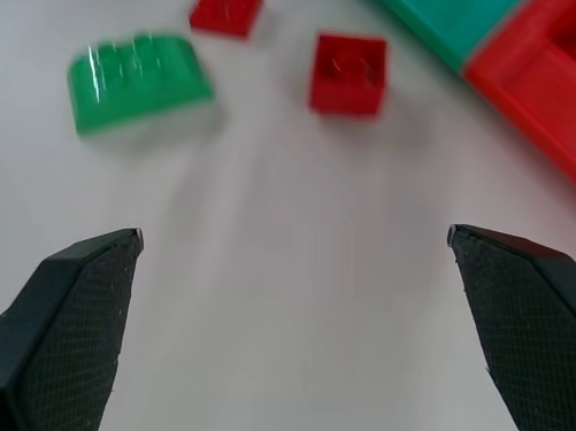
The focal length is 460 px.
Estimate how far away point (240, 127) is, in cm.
21.2
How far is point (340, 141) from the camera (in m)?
0.207
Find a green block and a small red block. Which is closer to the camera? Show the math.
Green block: at (148, 74), depth: about 20.3 cm
Small red block: at (228, 9), depth: about 23.3 cm
Comparison: 20.3 < 23.3
Closer: green block
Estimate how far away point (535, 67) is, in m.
0.180
